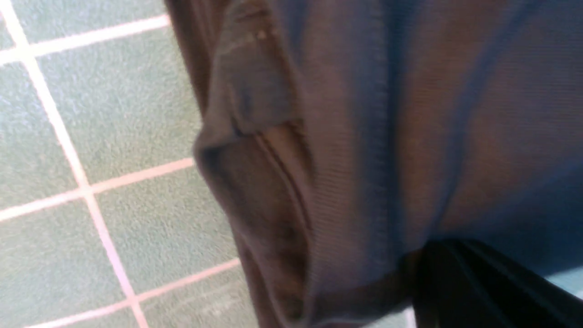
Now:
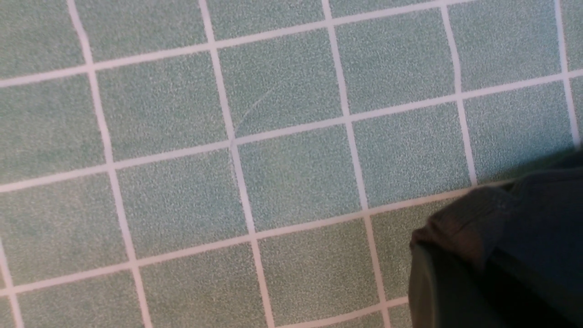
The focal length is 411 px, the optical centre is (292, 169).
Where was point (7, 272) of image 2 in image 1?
out of view
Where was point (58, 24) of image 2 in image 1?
out of view
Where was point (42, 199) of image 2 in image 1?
out of view
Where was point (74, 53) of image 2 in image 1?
out of view
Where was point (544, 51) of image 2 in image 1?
out of view
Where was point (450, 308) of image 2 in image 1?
on the gripper
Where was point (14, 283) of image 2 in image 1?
out of view
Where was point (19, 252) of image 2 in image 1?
out of view
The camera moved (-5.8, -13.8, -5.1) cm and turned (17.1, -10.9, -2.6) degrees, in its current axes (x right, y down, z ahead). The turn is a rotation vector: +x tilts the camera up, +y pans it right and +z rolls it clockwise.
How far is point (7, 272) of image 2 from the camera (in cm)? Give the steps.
In image 1: out of view, so can't triangulate
Depth by eye ≈ 15.5 cm
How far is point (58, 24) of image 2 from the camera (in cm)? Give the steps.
In image 1: out of view, so can't triangulate
Depth by eye ≈ 15.1 cm
